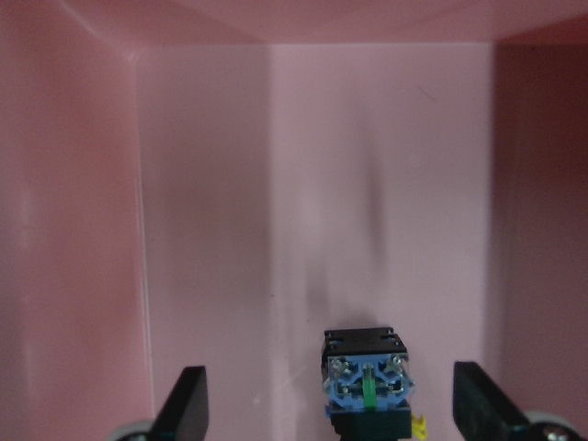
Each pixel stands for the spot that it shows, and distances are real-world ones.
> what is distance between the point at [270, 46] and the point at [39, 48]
9.0 centimetres.
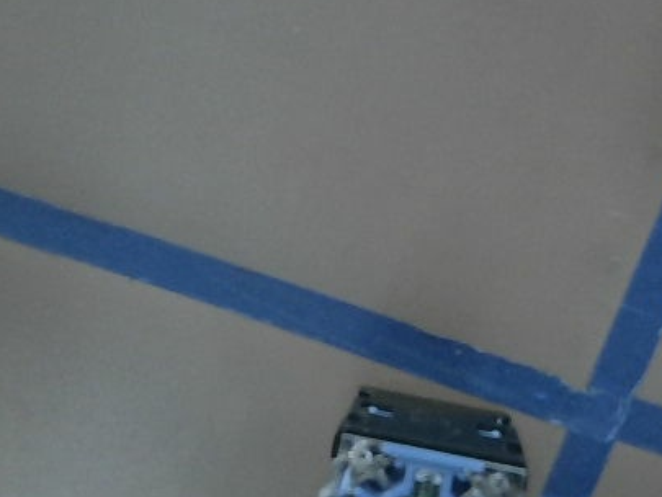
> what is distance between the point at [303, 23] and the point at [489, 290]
6.3 centimetres.
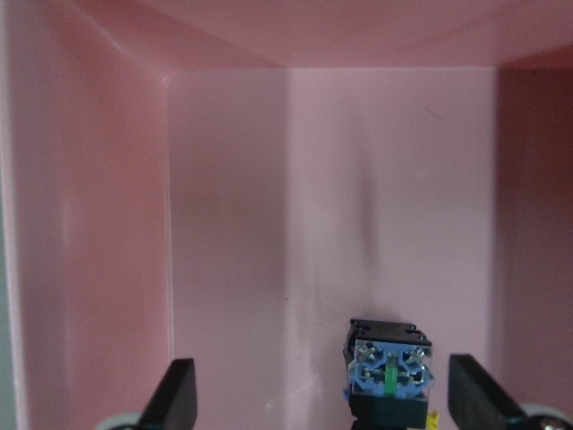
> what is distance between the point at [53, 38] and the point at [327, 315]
15.8 centimetres.
